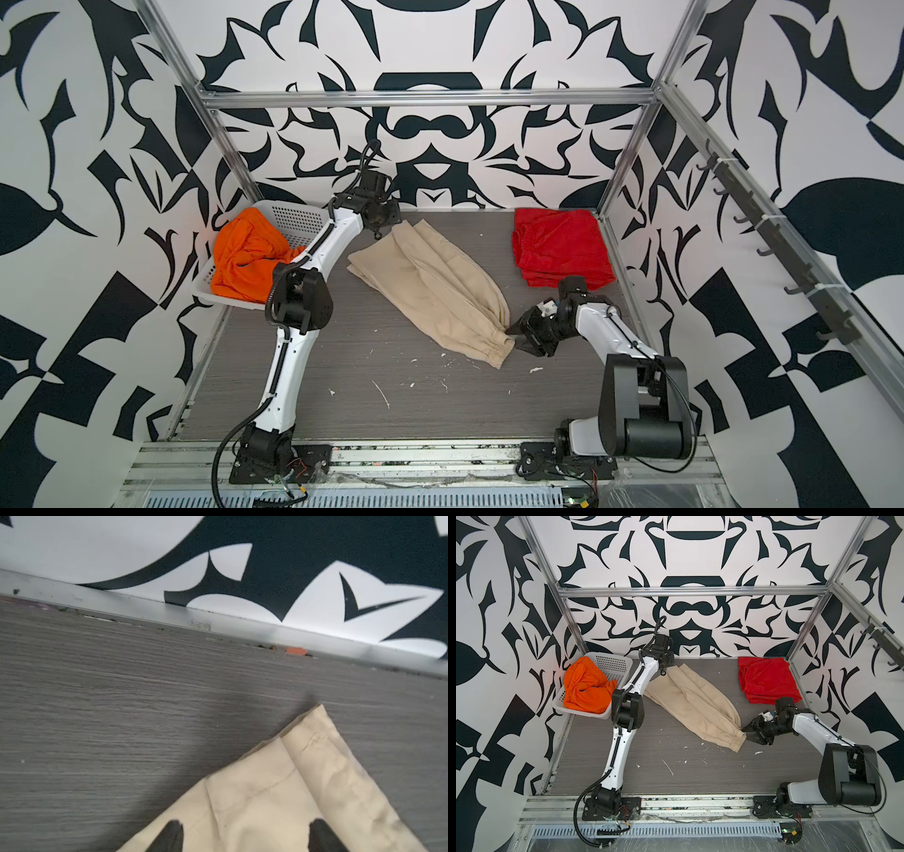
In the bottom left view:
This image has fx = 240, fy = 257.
Question: How much space is there between your fingertips and the beige shorts @ x=318, y=775?
Answer: 13.8 cm

